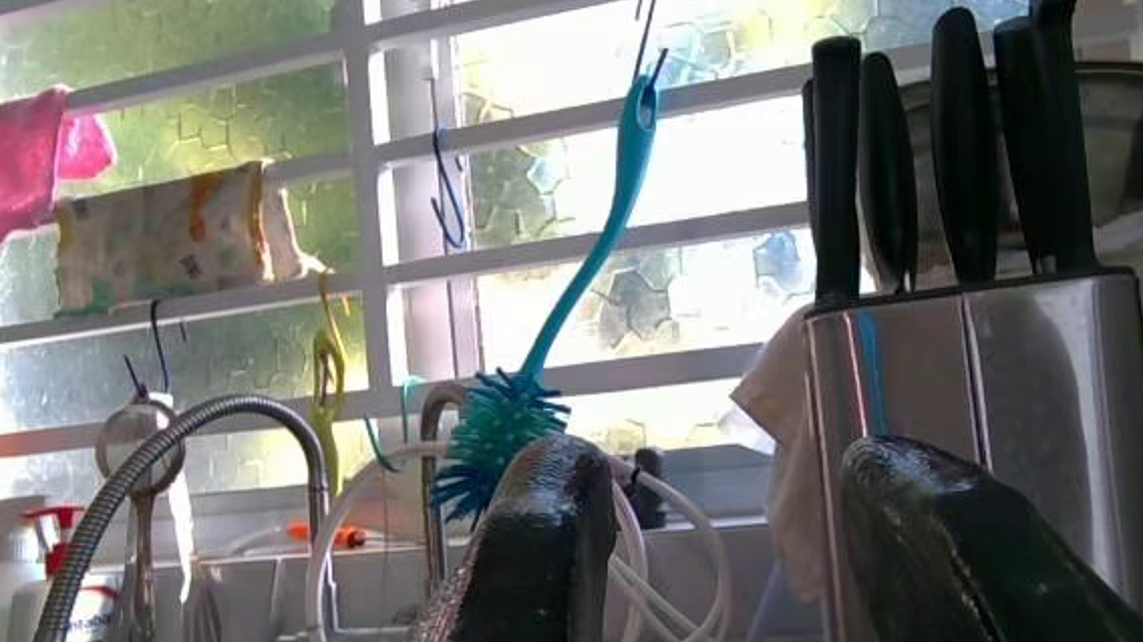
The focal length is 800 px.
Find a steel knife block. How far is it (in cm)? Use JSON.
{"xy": [1003, 441], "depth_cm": 25.6}
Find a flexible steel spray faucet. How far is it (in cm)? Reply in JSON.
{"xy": [91, 522], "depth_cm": 46.9}
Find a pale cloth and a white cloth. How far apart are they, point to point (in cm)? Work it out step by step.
Pale cloth: pixel (180, 238), depth: about 71.0 cm
White cloth: pixel (791, 421), depth: about 45.0 cm
Difference in the image plane: about 52.2 cm
Depth difference = 71.0 - 45.0 = 26.0 cm
Distance = sqrt(difference in the image plane^2 + depth difference^2) = sqrt(52.2^2 + 26.0^2) = 58.3 cm
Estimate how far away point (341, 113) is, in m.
0.71
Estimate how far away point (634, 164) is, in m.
0.56
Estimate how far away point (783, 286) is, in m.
0.62
